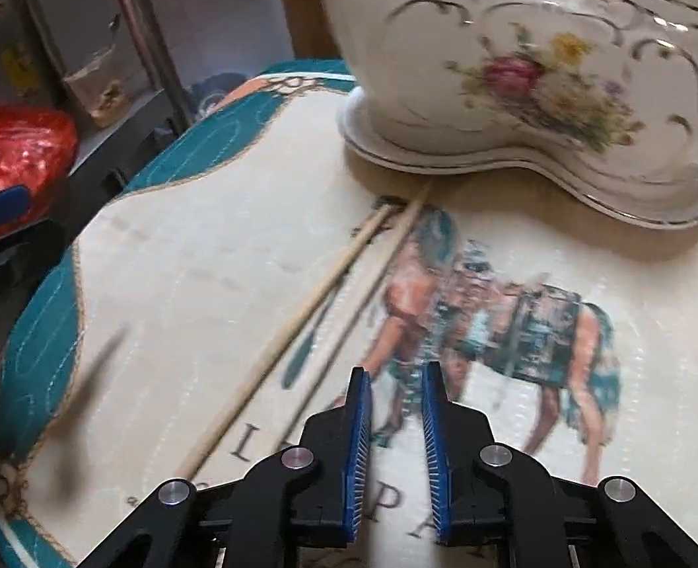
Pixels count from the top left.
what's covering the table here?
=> a printed tablecloth
Which one's further back, point <454, 420> or point <632, 289>? Answer in a sentence.
=> Ranking point <454, 420> and point <632, 289> by depth, the farther comes out as point <632, 289>.
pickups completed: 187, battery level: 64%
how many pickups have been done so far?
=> 187 pickups
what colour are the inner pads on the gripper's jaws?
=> blue
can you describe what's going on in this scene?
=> a black gripper is reaching over a table with a patterned cloth that has a horse-like animal printed on it. a pair of chopsticks lies on the cloth, next to a white ceramic piece decorated with flowers. off to the left there's something shiny and red, and a clear cup on a shelf.
